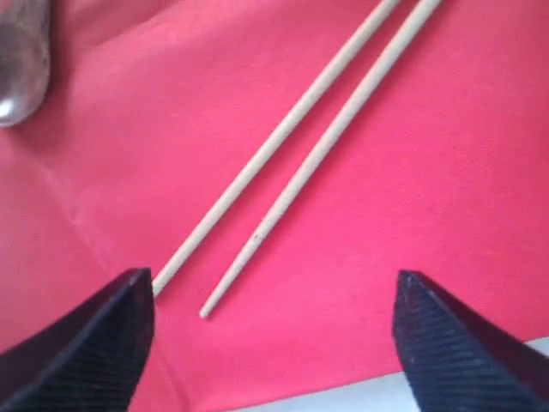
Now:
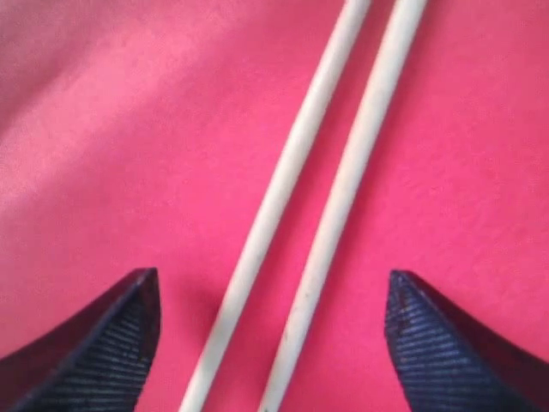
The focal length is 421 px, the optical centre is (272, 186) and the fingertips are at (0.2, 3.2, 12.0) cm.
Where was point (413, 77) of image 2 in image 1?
[409, 62]
